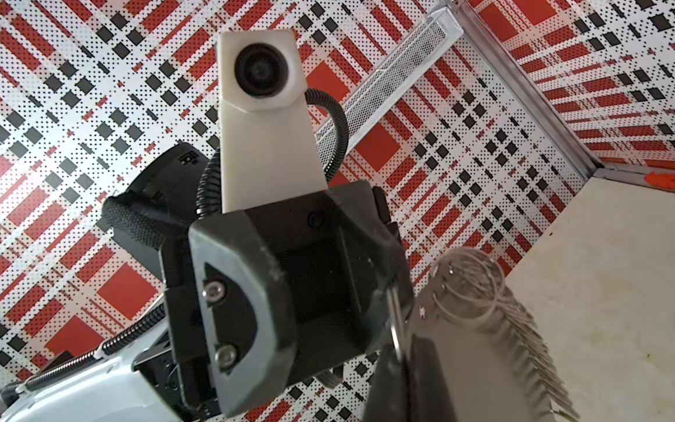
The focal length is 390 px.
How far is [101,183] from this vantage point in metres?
0.76

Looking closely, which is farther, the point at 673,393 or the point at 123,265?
the point at 123,265

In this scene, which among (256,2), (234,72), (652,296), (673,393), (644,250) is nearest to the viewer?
(234,72)

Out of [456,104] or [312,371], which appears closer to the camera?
[312,371]

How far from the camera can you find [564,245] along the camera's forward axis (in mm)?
640

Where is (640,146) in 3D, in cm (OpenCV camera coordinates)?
(52.2, -10.0, 58.7)

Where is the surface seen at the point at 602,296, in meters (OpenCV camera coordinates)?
(0.374, 0.114, 0.517)

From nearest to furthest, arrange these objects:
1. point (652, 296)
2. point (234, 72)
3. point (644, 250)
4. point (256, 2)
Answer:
point (234, 72)
point (652, 296)
point (644, 250)
point (256, 2)

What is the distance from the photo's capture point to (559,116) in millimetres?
716

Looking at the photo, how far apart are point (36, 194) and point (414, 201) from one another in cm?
65.0

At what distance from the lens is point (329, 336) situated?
0.18 metres

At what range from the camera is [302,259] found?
18.0 centimetres

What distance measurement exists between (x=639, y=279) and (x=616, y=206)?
0.519 feet

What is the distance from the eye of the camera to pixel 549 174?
0.76 metres

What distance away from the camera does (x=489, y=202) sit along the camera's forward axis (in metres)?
0.77

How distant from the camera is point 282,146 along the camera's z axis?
7.22 inches

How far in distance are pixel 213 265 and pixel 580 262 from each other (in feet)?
2.02

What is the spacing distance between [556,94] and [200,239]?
0.72m

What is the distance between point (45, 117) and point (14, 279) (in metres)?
0.26

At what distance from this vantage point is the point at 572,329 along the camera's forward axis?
52.7 centimetres

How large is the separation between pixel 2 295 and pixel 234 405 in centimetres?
81.2

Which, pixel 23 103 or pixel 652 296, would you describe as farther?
pixel 23 103

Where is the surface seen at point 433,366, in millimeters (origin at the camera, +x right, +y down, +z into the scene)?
(21, 30, 85)
